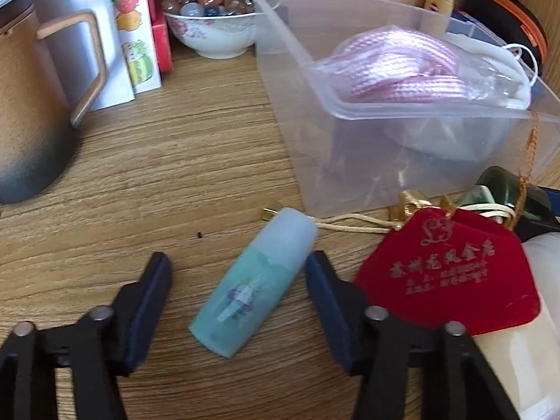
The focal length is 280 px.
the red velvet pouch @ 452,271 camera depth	78 mm.
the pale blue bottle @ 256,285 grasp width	24 mm.
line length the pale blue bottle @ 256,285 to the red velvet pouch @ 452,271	76 mm.
